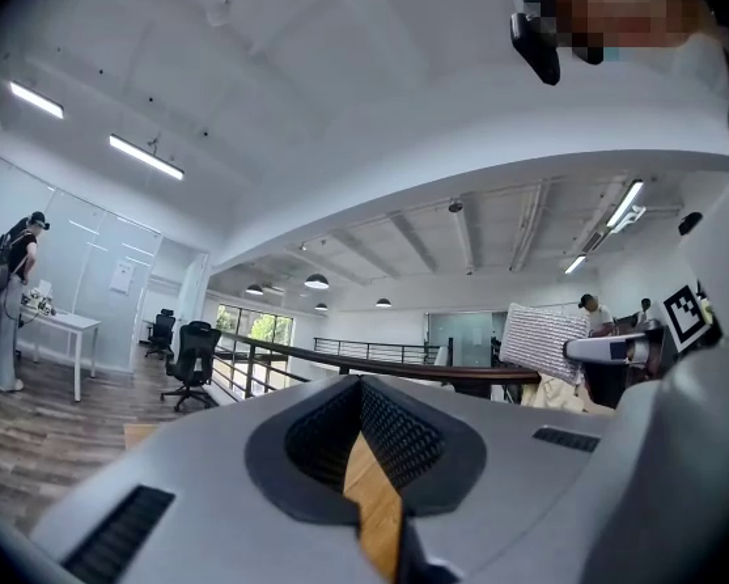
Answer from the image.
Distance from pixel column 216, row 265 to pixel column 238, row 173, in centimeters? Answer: 170.7 cm
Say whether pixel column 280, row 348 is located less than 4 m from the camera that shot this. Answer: Yes
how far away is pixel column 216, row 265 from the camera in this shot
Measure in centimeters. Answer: 307.4 cm
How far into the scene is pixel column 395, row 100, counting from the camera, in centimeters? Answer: 160.5 cm
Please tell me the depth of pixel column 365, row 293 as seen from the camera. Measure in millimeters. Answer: 6542 mm
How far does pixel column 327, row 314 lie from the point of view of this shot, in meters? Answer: 6.528 m
